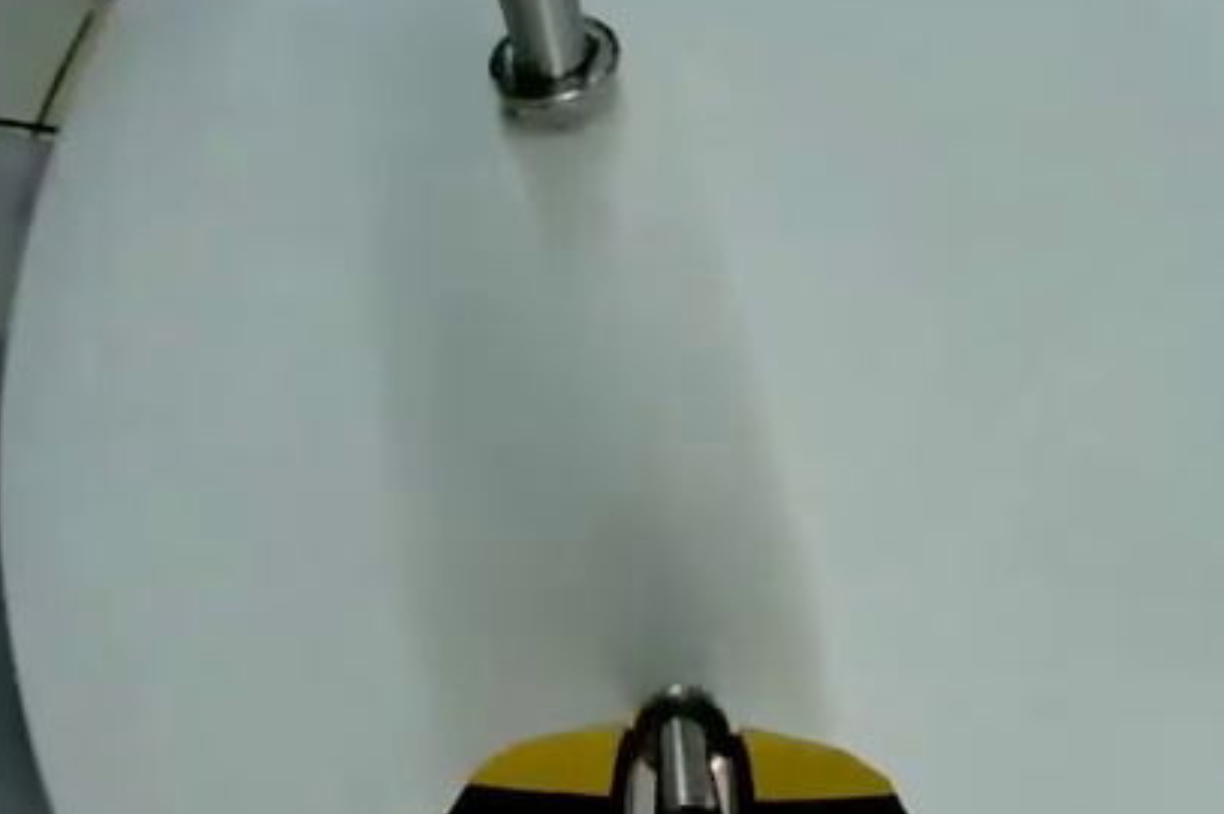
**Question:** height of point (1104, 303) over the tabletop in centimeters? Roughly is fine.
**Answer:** 0 centimetres.

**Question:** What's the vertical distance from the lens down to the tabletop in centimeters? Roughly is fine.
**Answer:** 14 centimetres.

